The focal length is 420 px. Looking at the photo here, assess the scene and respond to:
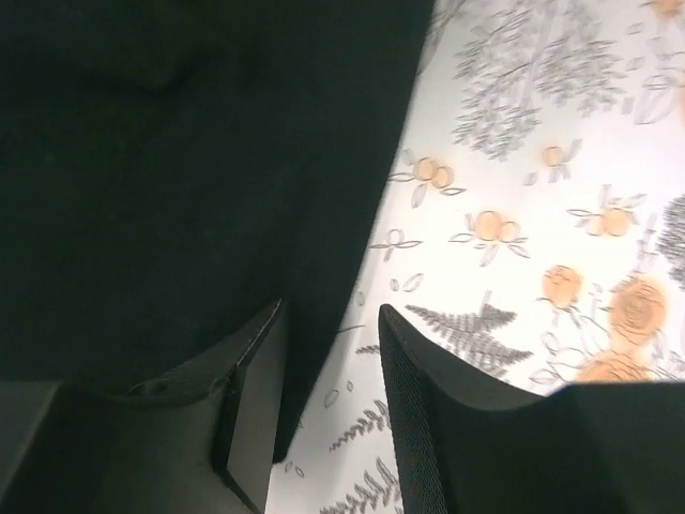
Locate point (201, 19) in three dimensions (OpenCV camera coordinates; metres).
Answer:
(-0.048, -0.087, 0.151)

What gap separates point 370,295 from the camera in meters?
0.177

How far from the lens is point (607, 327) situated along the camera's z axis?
0.622ft

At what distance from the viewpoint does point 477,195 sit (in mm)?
180

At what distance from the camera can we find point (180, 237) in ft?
0.526

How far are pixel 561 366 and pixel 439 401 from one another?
151 millimetres

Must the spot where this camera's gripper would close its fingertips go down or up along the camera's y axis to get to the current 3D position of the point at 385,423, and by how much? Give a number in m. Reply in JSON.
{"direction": "down", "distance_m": 0.052}

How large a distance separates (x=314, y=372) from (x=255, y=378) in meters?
0.086

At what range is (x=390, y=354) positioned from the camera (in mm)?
111

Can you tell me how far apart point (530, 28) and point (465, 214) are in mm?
86

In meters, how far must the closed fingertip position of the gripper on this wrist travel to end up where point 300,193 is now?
0.047

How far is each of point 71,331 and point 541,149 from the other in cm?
20.5

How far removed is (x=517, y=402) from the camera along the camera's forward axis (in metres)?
0.061

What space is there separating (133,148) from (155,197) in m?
0.019

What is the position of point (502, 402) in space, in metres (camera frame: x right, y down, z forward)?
(0.026, 0.021, 0.063)

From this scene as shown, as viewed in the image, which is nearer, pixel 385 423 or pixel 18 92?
pixel 18 92

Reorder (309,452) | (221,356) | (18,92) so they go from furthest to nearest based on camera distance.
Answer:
(309,452) → (18,92) → (221,356)

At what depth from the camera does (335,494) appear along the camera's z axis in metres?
0.178

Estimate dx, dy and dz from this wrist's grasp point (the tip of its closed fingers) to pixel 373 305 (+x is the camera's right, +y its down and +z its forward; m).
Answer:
(0.018, 0.001, 0.028)

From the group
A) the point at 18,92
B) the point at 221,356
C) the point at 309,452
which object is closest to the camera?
the point at 221,356

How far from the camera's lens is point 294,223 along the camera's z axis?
6.40 inches

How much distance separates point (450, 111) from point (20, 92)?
0.162m

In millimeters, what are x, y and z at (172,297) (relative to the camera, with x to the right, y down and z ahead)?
(-62, 14, 161)

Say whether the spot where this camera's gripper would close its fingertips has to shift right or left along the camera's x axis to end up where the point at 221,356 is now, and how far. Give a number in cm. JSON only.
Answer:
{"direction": "left", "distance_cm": 2.4}

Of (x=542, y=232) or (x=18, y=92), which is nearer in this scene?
(x=18, y=92)

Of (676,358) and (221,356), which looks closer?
(221,356)

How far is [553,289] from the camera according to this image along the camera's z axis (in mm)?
186
